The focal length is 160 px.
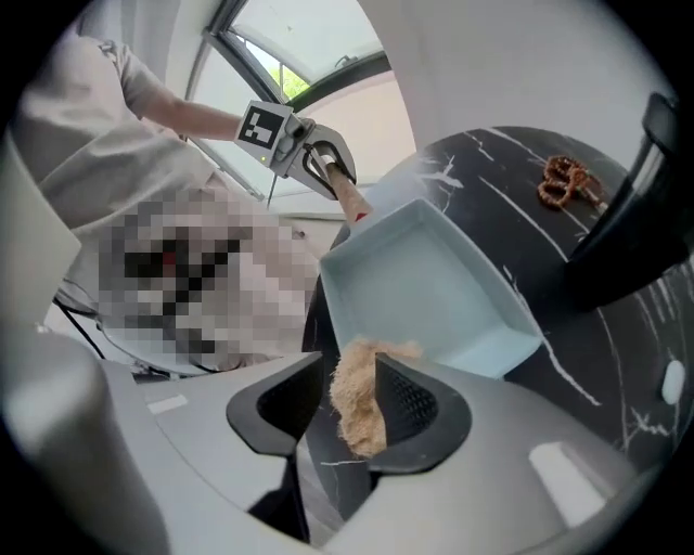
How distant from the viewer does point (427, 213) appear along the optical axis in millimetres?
187

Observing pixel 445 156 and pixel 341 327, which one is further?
pixel 445 156

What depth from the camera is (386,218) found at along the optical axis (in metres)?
0.197

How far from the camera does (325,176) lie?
0.265 m

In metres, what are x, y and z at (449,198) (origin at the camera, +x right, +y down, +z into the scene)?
(0.149, -0.110, 0.207)

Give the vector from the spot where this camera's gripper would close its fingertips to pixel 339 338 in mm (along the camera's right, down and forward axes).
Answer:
(-1, 14, 53)

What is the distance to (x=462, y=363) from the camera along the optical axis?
0.123 meters

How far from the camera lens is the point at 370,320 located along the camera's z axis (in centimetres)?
18.7

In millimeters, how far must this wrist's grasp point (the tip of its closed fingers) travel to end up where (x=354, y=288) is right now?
114

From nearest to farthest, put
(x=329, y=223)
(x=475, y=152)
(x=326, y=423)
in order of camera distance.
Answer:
1. (x=326, y=423)
2. (x=475, y=152)
3. (x=329, y=223)

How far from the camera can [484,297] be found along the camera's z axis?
138 mm

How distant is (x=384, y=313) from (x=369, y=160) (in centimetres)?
142.8

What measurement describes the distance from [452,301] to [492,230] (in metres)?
0.110

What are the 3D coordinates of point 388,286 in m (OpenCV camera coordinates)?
(0.049, 0.016, 0.194)

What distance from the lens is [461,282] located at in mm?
156

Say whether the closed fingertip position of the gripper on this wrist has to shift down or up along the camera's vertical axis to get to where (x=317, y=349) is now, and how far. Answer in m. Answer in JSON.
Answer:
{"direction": "down", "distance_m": 0.048}

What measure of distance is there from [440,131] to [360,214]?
0.606 meters

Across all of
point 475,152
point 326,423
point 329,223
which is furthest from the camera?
point 329,223

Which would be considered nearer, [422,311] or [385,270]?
[422,311]

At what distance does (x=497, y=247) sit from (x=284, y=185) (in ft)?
8.113

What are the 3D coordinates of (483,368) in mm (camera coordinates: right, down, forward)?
(124, 87, 113)

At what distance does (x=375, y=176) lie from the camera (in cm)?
132.3

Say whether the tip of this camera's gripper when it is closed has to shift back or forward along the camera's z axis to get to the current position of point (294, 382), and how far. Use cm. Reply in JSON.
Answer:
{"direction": "back", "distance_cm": 3.7}

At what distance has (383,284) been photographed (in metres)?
0.199

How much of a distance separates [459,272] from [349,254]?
13.7cm

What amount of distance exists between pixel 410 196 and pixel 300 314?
11.68 inches

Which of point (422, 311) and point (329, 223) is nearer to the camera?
point (422, 311)
